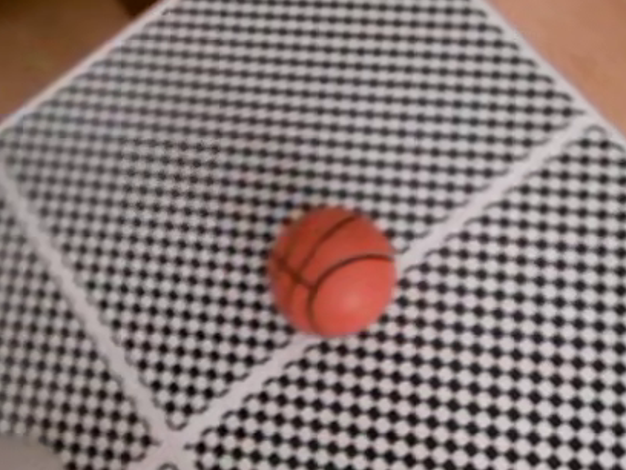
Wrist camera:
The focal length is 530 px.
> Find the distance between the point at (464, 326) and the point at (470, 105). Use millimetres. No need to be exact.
115 millimetres or so.
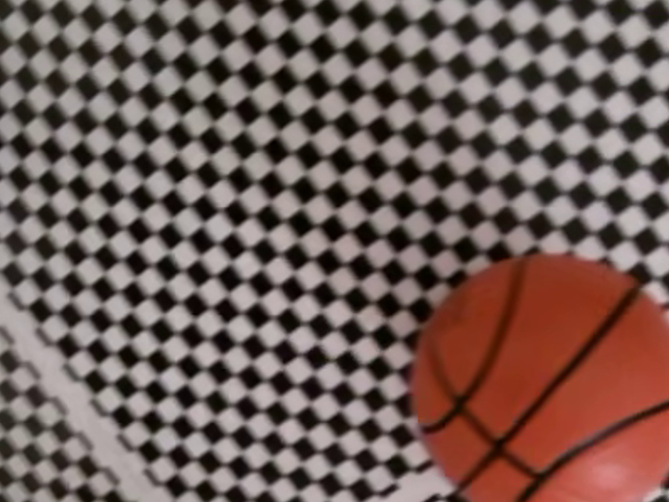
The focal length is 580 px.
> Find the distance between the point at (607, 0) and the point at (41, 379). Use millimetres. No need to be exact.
195 millimetres or so.
